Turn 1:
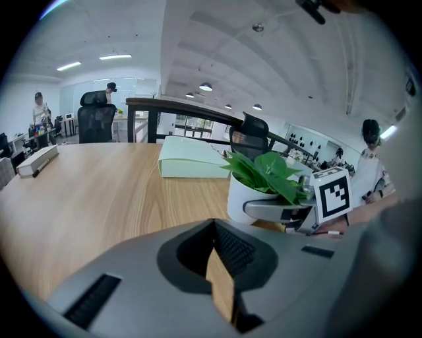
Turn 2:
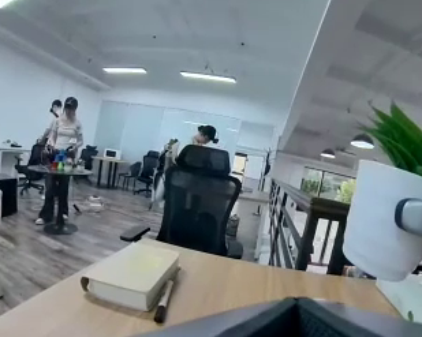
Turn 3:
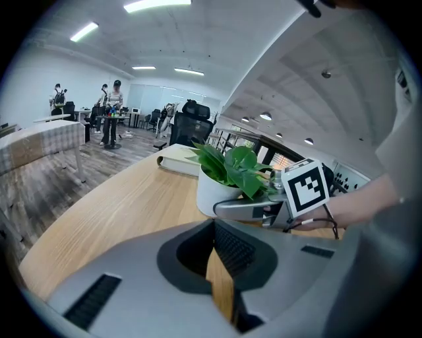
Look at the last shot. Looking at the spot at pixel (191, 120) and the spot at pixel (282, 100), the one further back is the spot at pixel (282, 100).
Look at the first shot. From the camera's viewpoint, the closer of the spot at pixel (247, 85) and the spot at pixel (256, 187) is the spot at pixel (256, 187).
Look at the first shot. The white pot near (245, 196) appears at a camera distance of 0.16m.
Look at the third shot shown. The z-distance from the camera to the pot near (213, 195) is 0.17m.
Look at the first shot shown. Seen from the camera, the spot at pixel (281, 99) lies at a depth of 3.78m.
